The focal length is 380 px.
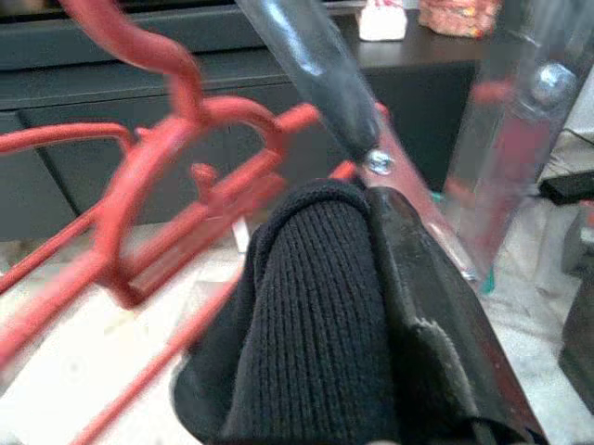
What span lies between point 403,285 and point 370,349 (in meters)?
0.012

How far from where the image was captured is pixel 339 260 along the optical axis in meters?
0.063

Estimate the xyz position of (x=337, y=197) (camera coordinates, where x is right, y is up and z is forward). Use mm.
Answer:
(9, 4, 79)

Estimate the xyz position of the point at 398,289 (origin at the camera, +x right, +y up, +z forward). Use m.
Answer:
(0.017, -0.012, 0.062)

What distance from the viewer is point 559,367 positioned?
33.05 inches

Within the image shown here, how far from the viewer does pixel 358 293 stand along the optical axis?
60 mm

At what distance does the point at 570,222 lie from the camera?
118.0cm

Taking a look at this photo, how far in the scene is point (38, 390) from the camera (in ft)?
2.791

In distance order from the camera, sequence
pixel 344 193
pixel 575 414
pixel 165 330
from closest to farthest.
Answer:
1. pixel 344 193
2. pixel 575 414
3. pixel 165 330

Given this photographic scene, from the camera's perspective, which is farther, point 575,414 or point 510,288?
point 510,288

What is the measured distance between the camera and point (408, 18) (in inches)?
37.35

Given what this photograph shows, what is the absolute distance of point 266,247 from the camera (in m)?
0.077

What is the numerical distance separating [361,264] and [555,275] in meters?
1.201

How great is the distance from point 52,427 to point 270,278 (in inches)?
38.60

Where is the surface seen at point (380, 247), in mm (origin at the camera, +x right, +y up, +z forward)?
(16, -5, 70)

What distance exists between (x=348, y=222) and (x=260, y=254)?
1.9 centimetres

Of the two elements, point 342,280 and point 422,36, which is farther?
point 422,36

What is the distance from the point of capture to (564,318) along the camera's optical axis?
3.052 ft

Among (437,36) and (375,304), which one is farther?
(437,36)

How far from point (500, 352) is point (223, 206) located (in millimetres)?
135

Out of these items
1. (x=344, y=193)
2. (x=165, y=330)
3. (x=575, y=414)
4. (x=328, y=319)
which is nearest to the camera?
(x=328, y=319)

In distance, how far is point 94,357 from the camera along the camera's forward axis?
903 millimetres

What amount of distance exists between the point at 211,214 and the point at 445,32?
912 mm
